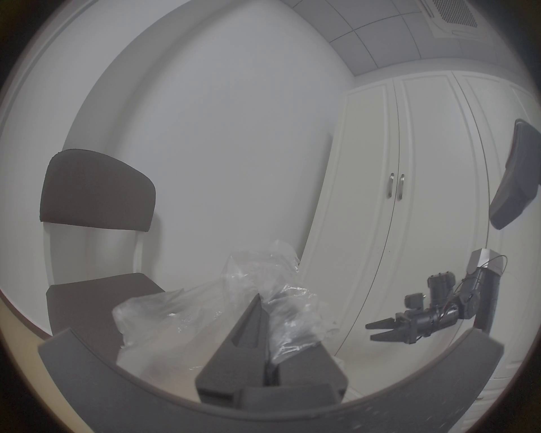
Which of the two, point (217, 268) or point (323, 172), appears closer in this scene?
point (217, 268)

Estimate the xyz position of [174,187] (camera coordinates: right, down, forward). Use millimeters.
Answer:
(-424, -131, 565)

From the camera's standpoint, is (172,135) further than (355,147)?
No

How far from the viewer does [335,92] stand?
1110mm

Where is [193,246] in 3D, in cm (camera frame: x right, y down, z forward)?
(-37.5, 14.4, 65.8)

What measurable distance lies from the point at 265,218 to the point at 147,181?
2.062 ft

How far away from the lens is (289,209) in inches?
38.45

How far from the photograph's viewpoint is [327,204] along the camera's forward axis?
0.747 m

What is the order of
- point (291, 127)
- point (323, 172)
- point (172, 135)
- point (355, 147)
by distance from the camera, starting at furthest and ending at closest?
1. point (323, 172)
2. point (291, 127)
3. point (355, 147)
4. point (172, 135)

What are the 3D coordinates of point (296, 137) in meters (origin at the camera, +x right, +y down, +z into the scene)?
(0.175, -0.541, 0.911)

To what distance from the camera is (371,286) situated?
0.478 m

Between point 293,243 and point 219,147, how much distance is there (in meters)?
0.796

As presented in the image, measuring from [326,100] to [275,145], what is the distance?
803 mm

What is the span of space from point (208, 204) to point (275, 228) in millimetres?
453

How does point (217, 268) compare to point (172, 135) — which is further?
point (217, 268)

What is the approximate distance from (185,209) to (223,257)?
0.321 metres

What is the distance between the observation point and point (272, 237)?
3.063 feet

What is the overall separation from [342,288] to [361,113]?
961 millimetres

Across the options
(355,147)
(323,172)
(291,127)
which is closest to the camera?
(355,147)

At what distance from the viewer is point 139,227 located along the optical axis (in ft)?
1.299

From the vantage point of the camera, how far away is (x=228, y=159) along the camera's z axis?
27.10 inches

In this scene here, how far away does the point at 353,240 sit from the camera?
593 millimetres

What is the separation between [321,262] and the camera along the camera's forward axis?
2.270 ft
